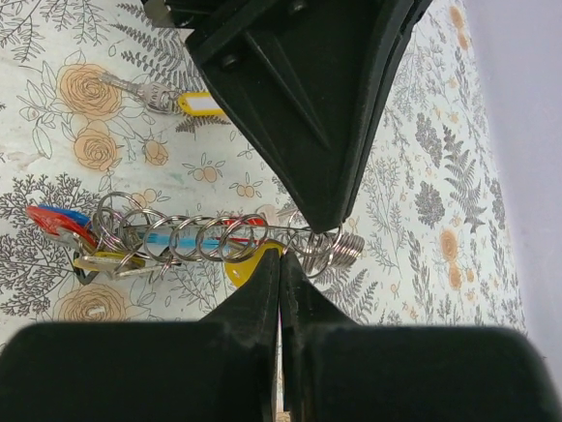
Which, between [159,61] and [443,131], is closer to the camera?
[159,61]

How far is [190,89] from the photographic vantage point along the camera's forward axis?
29.6 cm

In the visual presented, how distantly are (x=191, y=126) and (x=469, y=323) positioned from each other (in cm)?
41.3

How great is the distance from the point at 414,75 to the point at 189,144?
0.35 metres

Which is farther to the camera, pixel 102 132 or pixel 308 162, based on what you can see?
pixel 102 132

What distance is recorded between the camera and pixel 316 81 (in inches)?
4.96

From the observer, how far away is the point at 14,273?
210 millimetres

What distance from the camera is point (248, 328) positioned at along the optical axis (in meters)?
0.07

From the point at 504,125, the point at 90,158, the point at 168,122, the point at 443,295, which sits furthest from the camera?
the point at 504,125

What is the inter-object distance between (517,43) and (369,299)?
507mm

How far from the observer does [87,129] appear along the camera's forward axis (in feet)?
0.81

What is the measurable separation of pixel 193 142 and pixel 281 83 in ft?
0.58

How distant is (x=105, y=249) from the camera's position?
18.6 centimetres

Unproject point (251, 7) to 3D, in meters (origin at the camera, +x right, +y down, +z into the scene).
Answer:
(-0.009, -0.061, 0.112)

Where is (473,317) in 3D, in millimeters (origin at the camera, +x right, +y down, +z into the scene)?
(247, 137, 480)

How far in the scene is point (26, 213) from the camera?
21.7 cm

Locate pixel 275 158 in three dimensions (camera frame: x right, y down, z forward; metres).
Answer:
(-0.002, -0.020, 0.144)

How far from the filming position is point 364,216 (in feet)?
1.28

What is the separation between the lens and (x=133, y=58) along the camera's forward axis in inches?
10.76

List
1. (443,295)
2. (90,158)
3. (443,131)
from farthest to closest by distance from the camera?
(443,131)
(443,295)
(90,158)

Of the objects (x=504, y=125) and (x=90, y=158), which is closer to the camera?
(x=90, y=158)

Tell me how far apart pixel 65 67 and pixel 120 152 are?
0.06 metres

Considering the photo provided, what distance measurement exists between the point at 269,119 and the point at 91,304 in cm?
17.0
